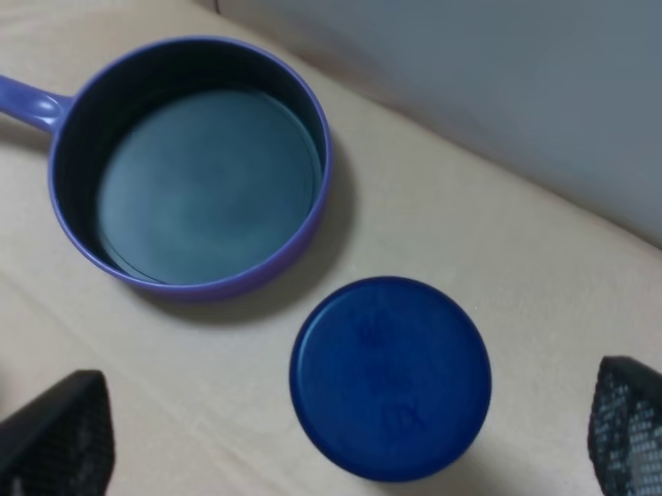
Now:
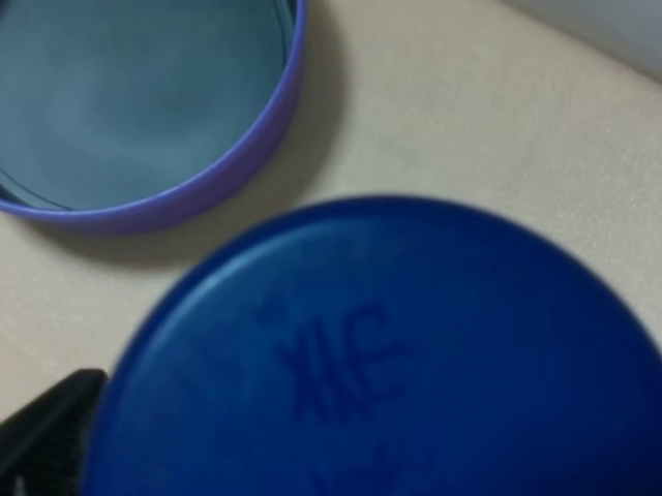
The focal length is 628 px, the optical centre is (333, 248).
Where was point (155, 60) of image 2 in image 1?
[227, 183]
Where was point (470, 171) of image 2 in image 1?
[439, 261]
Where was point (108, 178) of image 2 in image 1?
[193, 262]
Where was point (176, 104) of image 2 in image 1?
[241, 213]
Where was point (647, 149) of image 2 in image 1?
[558, 248]
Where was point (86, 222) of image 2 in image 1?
[189, 291]
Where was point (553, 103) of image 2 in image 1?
[495, 217]
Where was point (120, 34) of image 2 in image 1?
[204, 166]
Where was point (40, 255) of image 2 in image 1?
[147, 314]
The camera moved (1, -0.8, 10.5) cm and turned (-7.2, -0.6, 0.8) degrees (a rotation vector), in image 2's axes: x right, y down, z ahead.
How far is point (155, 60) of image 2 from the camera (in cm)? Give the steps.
Match in image 1: (227, 183)
Lens distortion: small
With the camera's turn undone = (227, 183) rotated by (7.2, 0.6, -0.8) degrees = (230, 103)
Parallax in x = 230 − 155 = 75 px
Pixels from centre = 230 − 333 = -103 px
Depth = (focal length × move right − pixels from centre × move ahead) ÷ parallax = (628 × 1 − (-103) × 10.5) ÷ 75 = (628 − (-1081.5)) ÷ 75 = 1709.5 ÷ 75 = 22.8 cm
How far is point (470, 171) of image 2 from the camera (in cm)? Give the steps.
Match in image 1: (439, 261)
Lens distortion: small
With the camera's turn undone = (439, 261) rotated by (7.2, 0.6, -0.8) degrees = (446, 180)
Parallax in x = 446 − 470 = -24 px
Pixels from centre = 446 − 333 = 113 px
Depth = (focal length × move right − pixels from centre × move ahead) ÷ parallax = (628 × 1 − 113 × 10.5) ÷ (-24) = (628 − 1186.5) ÷ (-24) = -558.5 ÷ (-24) = 23.3 cm
